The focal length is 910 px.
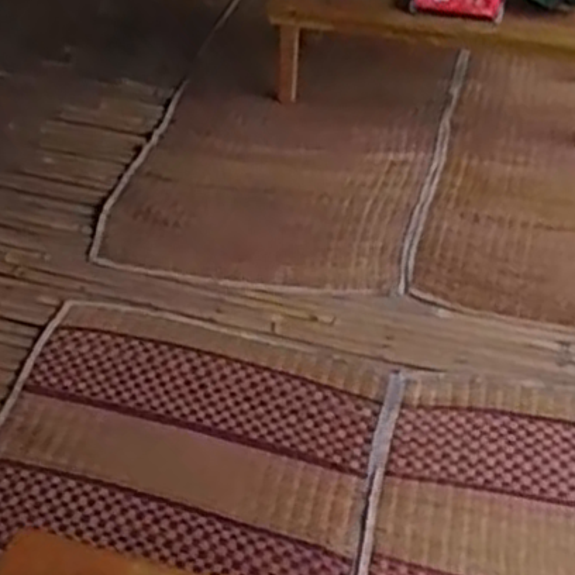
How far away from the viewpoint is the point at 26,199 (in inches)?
108.34

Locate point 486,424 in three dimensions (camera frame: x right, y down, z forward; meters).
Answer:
(0.386, 0.270, 1.812)

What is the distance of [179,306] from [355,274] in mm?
407

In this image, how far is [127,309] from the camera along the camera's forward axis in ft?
6.601

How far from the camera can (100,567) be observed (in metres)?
1.240

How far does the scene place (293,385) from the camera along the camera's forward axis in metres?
1.887

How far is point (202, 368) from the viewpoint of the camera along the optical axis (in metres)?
1.904

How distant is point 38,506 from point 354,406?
651 millimetres

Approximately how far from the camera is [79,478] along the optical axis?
169.6cm

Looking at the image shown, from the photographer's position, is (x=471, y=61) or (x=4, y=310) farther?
(x=471, y=61)

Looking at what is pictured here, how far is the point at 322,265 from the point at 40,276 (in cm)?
67.7

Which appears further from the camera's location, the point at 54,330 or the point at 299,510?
the point at 54,330

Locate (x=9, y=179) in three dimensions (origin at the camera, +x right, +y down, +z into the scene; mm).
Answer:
(-848, -330, 2717)

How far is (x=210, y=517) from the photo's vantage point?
5.401 ft

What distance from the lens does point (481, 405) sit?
1840 mm

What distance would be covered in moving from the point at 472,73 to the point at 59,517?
1.671m

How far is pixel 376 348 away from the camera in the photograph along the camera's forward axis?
6.381 feet

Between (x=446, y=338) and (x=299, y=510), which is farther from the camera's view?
(x=446, y=338)

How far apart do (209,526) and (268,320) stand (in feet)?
1.744

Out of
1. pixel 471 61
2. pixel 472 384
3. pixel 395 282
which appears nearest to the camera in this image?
pixel 472 384

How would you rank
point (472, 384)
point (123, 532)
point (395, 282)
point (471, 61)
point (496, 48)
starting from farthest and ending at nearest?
point (471, 61)
point (496, 48)
point (395, 282)
point (472, 384)
point (123, 532)

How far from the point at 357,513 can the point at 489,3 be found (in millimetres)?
1296

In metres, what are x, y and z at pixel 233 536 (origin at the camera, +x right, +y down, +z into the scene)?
(-0.097, 0.448, 1.614)
